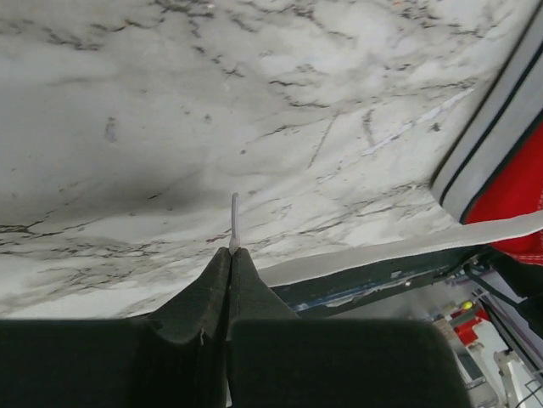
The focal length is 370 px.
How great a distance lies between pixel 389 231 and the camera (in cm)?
28.0

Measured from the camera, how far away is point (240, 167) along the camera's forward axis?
0.473ft

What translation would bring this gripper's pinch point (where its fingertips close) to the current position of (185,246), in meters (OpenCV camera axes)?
(-0.026, -0.001, 0.026)

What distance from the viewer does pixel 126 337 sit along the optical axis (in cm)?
3.2

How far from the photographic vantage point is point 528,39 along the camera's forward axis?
0.487ft

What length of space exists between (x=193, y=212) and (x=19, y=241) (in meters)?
0.07

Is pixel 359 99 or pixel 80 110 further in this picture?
pixel 359 99

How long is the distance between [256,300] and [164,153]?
0.06 metres

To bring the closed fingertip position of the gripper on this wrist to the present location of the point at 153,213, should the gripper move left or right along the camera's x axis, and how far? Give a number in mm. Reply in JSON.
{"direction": "left", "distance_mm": 31}

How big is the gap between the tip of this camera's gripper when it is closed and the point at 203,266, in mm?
57

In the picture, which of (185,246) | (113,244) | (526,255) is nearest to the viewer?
(113,244)

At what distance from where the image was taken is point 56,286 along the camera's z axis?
156 millimetres

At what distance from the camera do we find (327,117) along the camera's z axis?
0.14 meters

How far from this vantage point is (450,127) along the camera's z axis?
190 mm

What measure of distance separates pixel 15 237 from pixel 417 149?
0.599ft

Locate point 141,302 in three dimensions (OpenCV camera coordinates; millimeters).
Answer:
(-74, 55, 203)

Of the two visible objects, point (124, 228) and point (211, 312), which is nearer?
point (211, 312)

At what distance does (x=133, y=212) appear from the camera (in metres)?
0.14

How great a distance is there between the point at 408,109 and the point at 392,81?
0.03 meters

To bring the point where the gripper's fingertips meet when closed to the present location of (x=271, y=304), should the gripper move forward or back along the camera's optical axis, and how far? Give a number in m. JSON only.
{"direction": "back", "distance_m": 0.061}

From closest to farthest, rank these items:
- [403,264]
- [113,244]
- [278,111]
[278,111], [113,244], [403,264]

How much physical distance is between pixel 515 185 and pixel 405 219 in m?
0.09

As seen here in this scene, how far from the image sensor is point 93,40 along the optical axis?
8.3 cm

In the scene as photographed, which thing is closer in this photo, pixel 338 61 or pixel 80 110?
pixel 80 110

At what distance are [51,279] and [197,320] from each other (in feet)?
0.35

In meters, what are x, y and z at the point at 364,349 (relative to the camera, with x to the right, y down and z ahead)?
(0.008, 0.013, 0.033)

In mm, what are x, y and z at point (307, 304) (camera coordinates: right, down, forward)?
(34, 95, 348)
